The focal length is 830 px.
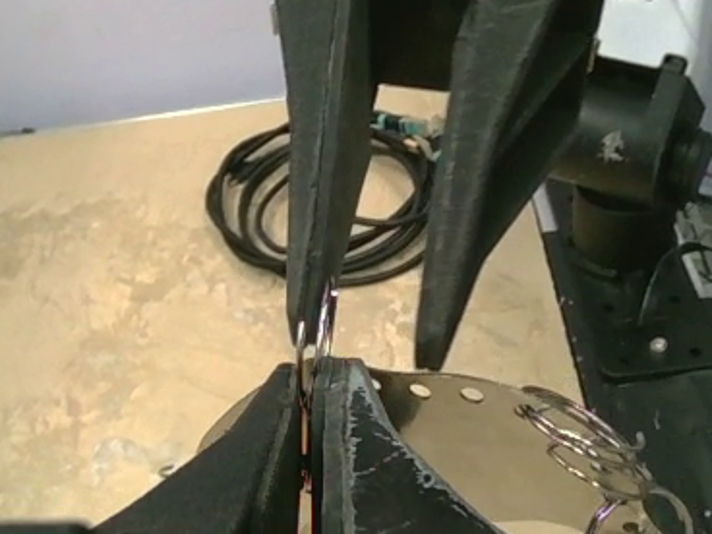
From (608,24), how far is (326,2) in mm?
333

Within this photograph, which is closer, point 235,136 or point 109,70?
point 235,136

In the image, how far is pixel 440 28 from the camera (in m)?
0.19

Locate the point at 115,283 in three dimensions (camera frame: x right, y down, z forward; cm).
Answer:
(-17.4, 1.1, 60.4)

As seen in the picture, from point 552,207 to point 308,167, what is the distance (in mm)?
454

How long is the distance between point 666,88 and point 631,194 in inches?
2.30

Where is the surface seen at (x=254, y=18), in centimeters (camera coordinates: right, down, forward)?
(-9.1, -22.3, 73.7)

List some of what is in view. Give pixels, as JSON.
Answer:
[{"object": "keyring", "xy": [314, 341]}]

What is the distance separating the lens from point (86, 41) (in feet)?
2.47

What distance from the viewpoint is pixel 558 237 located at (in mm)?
560

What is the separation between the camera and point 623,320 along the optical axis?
49.8 centimetres

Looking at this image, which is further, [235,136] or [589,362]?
[235,136]

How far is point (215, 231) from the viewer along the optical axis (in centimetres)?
62.7

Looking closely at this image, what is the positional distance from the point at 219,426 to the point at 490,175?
38.8 cm

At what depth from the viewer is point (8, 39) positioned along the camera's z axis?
750 mm

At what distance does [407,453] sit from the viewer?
102 millimetres

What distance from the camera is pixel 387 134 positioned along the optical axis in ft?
2.12

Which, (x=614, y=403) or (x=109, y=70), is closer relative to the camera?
(x=614, y=403)
